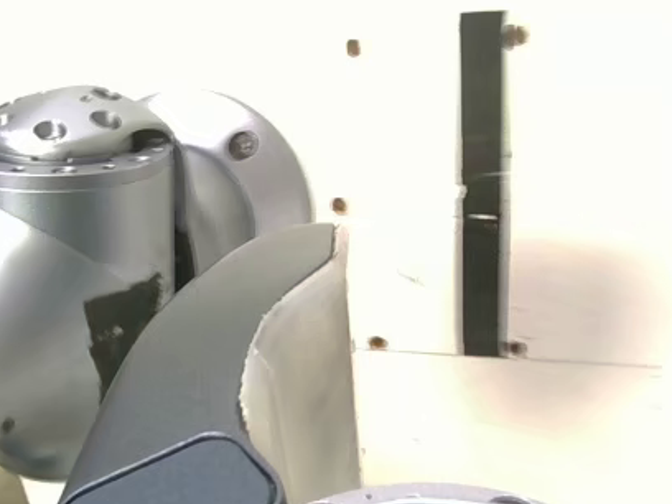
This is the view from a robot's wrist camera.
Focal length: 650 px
Q1. Which is at less depth: pixel 298,17 or pixel 129,214?
A1. Pixel 129,214

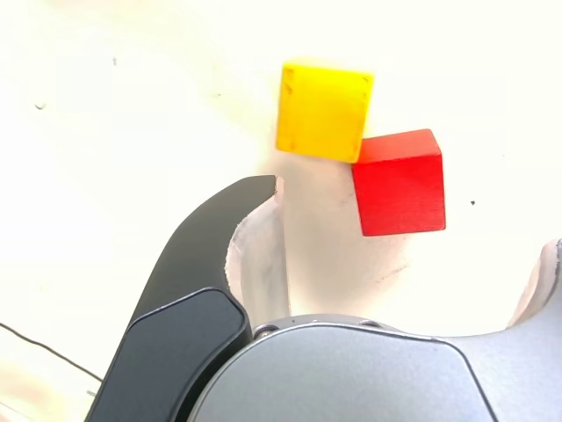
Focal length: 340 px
Q2. Which is at less depth: pixel 487,83 or pixel 461,332?
A2. Pixel 487,83

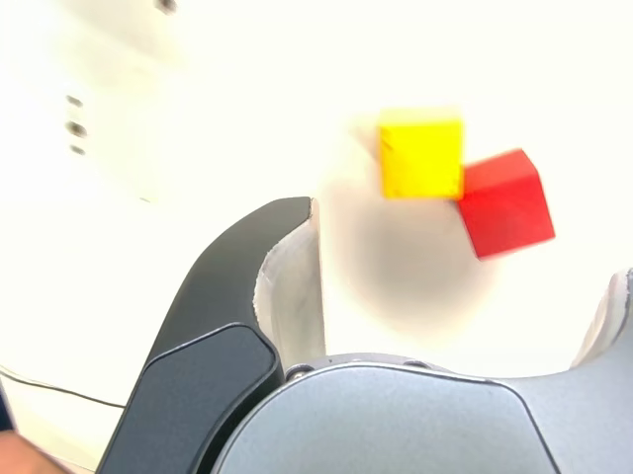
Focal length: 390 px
Q3. Which is at less depth: pixel 30,398 or pixel 589,290?
A3. Pixel 589,290

